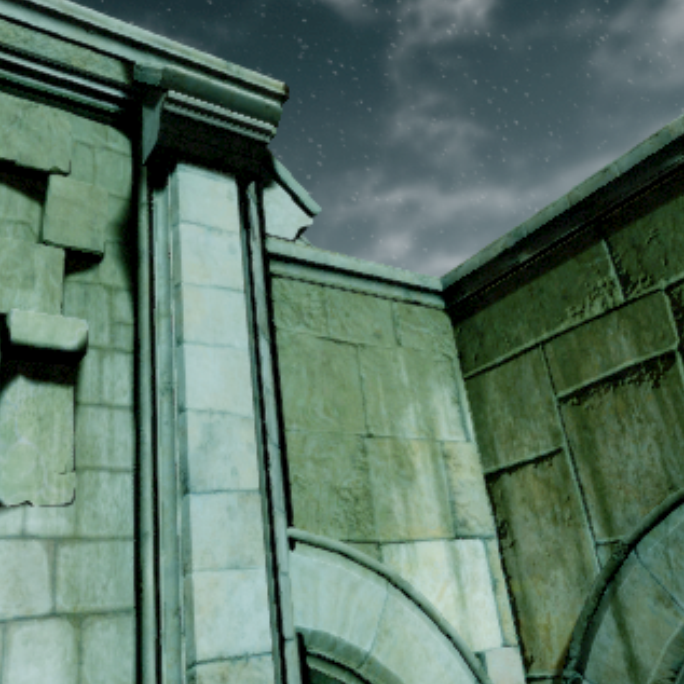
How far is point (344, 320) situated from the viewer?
618 cm

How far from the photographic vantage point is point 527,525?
594 centimetres

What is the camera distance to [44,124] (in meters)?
4.69

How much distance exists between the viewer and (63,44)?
195 inches

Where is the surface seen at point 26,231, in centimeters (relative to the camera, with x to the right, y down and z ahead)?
(-207, -72, 446)

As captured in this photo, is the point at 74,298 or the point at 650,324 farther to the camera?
the point at 650,324

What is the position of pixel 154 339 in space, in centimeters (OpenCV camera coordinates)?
(-123, -2, 447)

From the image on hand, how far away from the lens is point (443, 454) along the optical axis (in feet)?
20.5

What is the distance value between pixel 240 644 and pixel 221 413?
1.34 meters

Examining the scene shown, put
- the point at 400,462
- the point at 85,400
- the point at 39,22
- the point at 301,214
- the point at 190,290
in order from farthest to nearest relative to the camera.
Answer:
the point at 301,214
the point at 400,462
the point at 39,22
the point at 190,290
the point at 85,400

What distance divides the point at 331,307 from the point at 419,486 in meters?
1.73

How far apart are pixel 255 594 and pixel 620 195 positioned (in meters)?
4.07

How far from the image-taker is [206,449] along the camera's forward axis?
4159 millimetres

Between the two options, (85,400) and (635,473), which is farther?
(635,473)

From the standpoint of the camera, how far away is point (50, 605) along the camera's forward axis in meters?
3.70

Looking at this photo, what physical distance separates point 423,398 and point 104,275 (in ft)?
10.1

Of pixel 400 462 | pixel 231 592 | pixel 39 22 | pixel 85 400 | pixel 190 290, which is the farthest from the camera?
pixel 400 462

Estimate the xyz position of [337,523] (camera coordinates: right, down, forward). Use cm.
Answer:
(-4, 139, 531)

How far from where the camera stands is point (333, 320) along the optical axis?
610 centimetres

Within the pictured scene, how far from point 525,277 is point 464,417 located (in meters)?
1.42

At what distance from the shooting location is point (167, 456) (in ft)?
13.6

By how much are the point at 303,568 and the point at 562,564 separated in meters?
2.19

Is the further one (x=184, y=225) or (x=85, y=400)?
(x=184, y=225)
